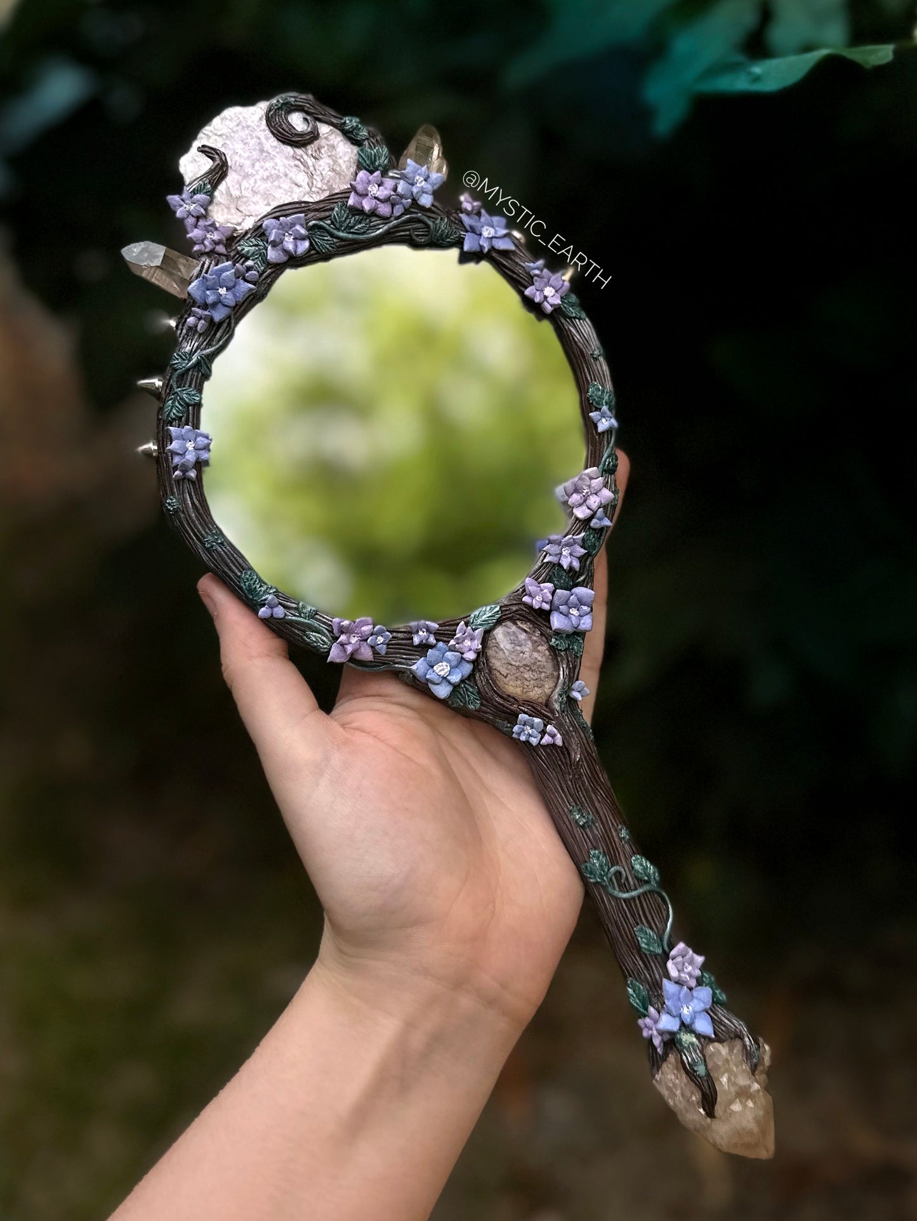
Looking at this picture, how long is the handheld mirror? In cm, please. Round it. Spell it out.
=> thirty-one centimetres
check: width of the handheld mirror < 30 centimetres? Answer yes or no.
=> yes
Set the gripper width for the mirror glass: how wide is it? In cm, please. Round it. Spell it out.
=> ten centimetres
